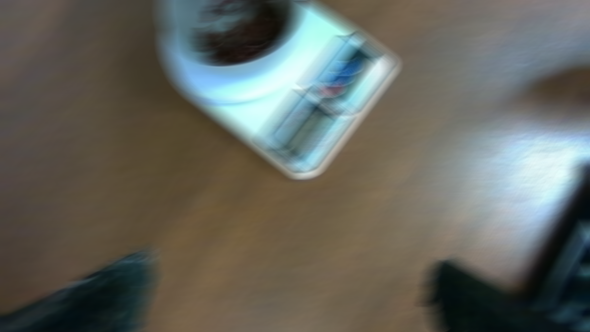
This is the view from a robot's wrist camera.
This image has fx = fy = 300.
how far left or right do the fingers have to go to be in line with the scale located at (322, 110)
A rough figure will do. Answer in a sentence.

That's 27 millimetres right.

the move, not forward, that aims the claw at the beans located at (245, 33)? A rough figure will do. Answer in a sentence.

I'd say 48 millimetres left and 61 millimetres up.

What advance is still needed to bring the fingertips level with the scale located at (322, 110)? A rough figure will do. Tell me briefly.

Still 225 millimetres.

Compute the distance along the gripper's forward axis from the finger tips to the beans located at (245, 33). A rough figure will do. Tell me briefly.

Still 241 millimetres.

